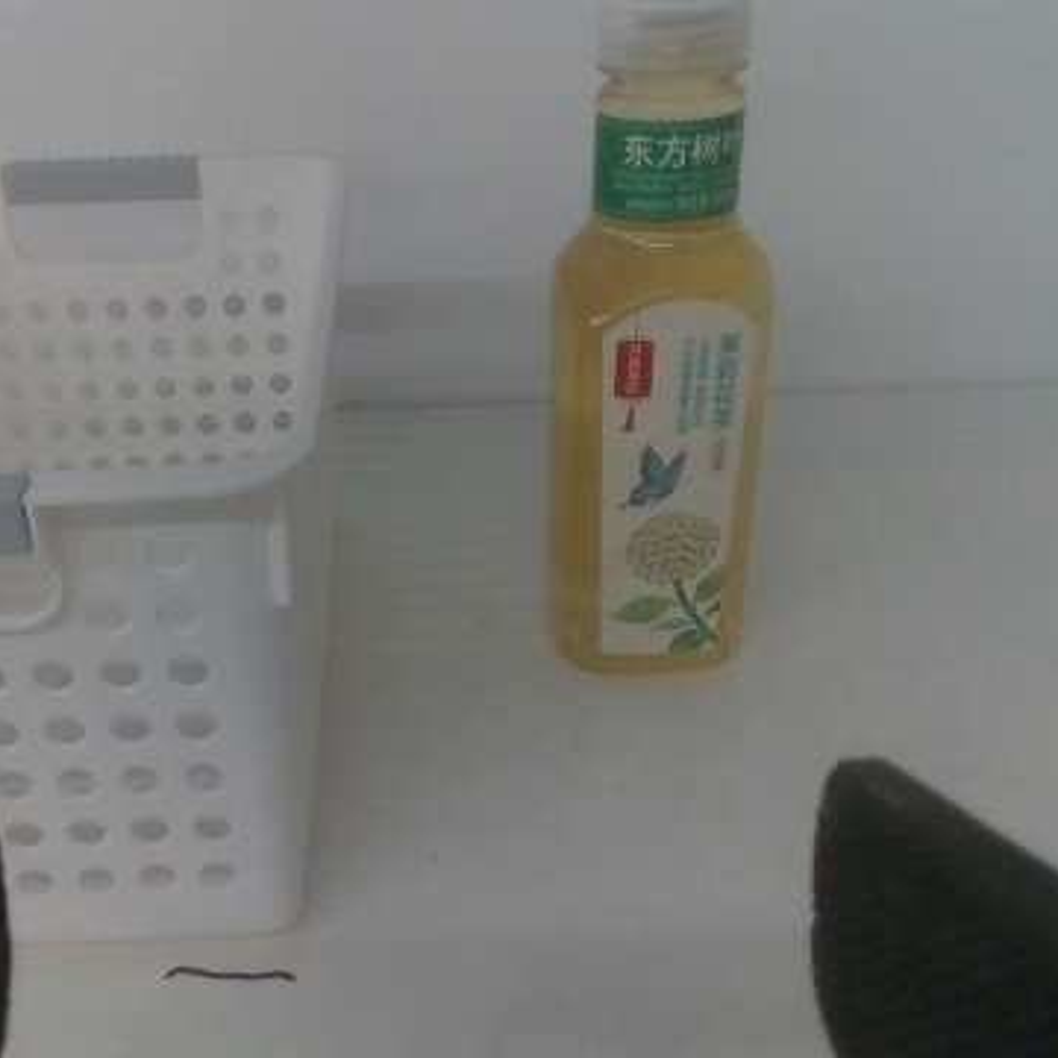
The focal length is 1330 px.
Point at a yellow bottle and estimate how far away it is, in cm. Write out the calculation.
Position in the image: (668, 351)
Endpoints: (553, 335), (770, 339)
Span in the image = sqrt((770 - 553)**2 + (339 - 335)**2) = 217 px
Actual span ~ 6.1 cm
Depth = focal length * actual span / span in the image = 1330 * 6.1 / 217 = 37.4 cm
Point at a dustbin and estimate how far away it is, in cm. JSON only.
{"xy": [163, 442], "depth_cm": 53.5}
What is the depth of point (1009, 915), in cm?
8.7
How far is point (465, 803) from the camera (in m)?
0.389
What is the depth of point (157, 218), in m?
0.490
